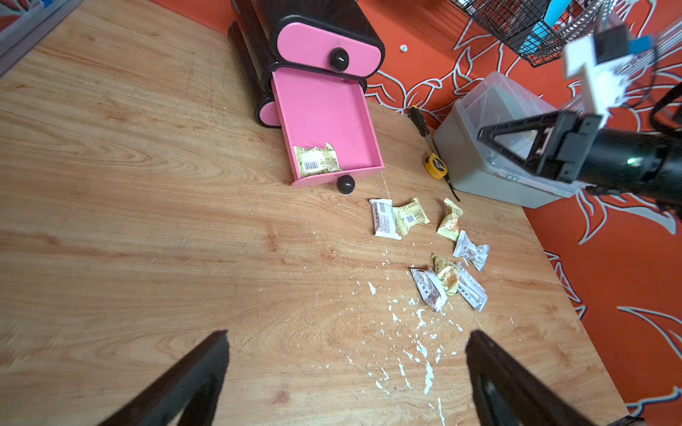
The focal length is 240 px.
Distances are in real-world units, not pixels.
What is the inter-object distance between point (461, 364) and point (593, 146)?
1.064 feet

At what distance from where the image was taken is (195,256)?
0.277 metres

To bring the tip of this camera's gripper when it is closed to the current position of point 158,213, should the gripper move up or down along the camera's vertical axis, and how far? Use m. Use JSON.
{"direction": "up", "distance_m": 0.042}

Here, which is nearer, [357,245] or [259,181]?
[259,181]

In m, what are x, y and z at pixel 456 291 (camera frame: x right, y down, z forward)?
(0.208, 0.150, 0.445)

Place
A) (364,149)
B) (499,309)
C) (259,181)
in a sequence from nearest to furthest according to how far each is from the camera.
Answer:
1. (259,181)
2. (364,149)
3. (499,309)

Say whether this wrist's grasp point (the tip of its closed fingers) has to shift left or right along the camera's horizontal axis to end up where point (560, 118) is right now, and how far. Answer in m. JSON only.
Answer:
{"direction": "right", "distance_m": 0.234}

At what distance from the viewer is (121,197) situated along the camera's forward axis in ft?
0.889

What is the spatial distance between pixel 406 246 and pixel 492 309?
0.698 ft

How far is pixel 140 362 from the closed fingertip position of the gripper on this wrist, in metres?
0.236

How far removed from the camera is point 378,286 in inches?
14.68

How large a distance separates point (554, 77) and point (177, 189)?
91.5 cm

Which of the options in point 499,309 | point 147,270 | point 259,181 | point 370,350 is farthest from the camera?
point 499,309

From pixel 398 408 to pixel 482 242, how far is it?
15.80 inches

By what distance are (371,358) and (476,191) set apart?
492 millimetres

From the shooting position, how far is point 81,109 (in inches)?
11.68

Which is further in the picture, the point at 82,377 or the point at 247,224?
the point at 247,224

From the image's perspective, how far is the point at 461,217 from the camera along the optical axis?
0.573 m

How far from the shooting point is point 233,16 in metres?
0.483

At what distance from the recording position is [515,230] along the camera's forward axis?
66.3 cm

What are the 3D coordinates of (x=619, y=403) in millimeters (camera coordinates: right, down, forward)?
(579, 391, 502)

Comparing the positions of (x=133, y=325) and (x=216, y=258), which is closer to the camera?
(x=133, y=325)

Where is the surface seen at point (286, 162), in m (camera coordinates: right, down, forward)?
(-0.100, -0.069, 0.408)

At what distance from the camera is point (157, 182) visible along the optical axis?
29.7 centimetres

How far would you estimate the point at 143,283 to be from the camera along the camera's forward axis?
24.3 cm

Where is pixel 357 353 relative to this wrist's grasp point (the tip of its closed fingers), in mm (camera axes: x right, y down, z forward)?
(17, 128, 213)

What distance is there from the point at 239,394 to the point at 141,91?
0.398 m
